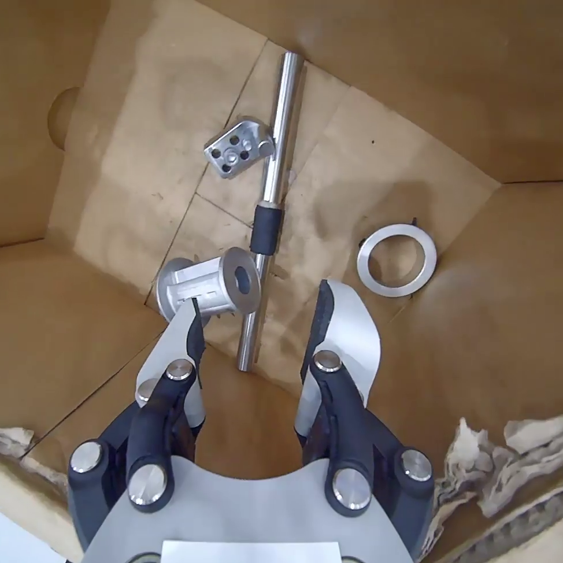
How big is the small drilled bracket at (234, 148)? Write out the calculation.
Actual size ≈ 4.5 cm
Endpoints: (210, 163), (269, 129)
Apparent size = √((269 - 210)² + (163 - 129)²) = 68 px
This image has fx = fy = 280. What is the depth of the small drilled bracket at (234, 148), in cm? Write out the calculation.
Depth = focal length × actual size / apparent size = 280 × 4.5 / 68 = 18.5 cm
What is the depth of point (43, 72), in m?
0.168
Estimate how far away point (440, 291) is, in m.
0.169
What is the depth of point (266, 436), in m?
0.205
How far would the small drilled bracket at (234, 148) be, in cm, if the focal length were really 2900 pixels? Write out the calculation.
Depth = focal length × actual size / apparent size = 2900 × 4.5 / 68 = 191.9 cm
